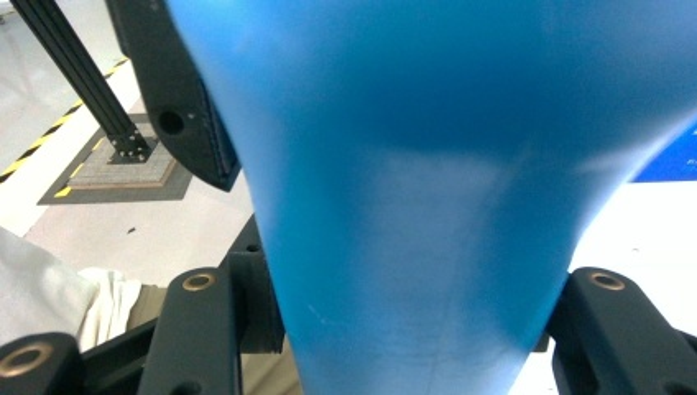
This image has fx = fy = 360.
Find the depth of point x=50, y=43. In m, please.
Around 1.131 metres.
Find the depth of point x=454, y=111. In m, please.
Around 0.037 metres.
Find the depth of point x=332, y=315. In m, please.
Around 0.063 metres.
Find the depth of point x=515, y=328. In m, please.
Around 0.066 metres.
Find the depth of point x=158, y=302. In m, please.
Around 0.425 metres.
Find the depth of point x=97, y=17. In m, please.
Around 2.729 metres.
